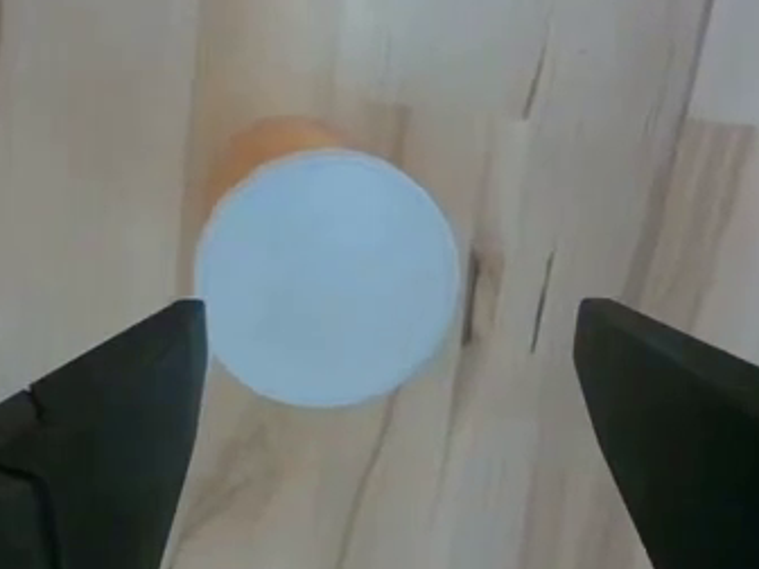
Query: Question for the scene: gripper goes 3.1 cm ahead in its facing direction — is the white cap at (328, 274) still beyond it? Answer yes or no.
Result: no
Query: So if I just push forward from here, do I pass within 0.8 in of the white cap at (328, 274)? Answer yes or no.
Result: yes
